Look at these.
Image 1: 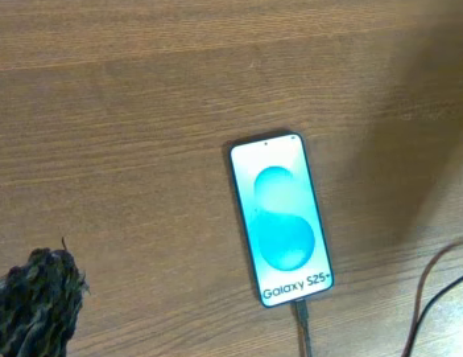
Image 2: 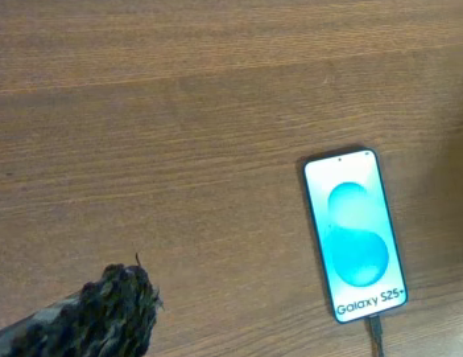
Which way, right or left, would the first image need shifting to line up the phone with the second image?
Right.

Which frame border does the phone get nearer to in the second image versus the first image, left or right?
Right.

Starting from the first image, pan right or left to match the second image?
Left.

